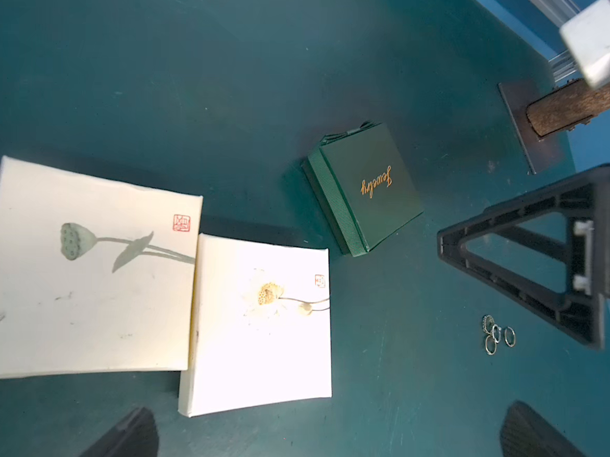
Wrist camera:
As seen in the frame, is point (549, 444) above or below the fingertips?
below
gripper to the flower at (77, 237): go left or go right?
left
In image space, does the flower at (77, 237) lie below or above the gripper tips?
above
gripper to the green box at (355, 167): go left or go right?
right
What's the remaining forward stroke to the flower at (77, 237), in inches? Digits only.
3.0
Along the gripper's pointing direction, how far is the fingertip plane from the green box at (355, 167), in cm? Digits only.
19.3
